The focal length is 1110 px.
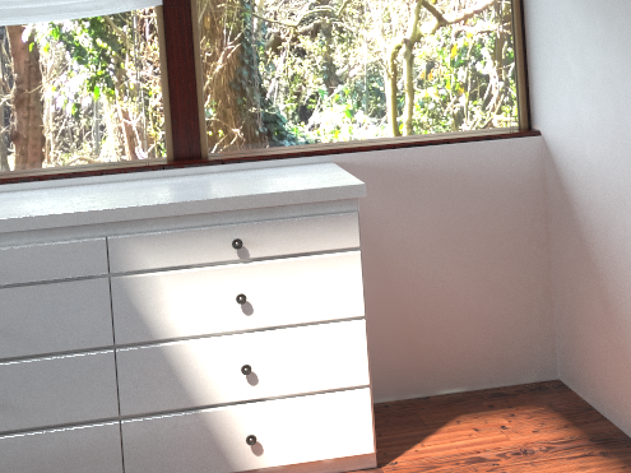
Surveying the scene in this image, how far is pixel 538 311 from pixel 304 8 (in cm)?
141

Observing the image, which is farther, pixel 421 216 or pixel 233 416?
pixel 421 216

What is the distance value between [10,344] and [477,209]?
1703 millimetres

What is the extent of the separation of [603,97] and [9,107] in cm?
202

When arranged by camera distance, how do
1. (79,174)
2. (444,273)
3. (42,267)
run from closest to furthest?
(42,267) → (79,174) → (444,273)

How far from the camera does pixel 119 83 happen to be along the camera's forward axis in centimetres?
393

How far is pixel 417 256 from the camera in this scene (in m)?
4.08

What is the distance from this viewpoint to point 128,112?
3.95 m

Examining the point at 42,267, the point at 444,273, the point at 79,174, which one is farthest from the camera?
the point at 444,273

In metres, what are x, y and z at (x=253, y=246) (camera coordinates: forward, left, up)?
(3.37, 0.19, -0.03)

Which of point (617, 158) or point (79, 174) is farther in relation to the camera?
point (79, 174)

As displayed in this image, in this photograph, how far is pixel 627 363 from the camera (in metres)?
3.60

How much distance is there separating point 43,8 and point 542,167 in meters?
1.88

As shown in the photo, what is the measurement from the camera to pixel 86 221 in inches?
129

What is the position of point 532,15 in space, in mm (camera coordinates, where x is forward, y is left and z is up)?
(4026, -801, 808)

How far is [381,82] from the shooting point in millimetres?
4075

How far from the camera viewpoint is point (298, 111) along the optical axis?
13.3ft

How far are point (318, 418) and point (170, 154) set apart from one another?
1094 millimetres

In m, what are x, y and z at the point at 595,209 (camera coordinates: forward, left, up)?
(3.68, -0.92, 0.09)

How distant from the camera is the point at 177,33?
12.9 ft

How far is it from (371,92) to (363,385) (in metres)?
1.12

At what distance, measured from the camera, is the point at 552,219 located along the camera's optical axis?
410 centimetres

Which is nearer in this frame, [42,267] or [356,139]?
[42,267]
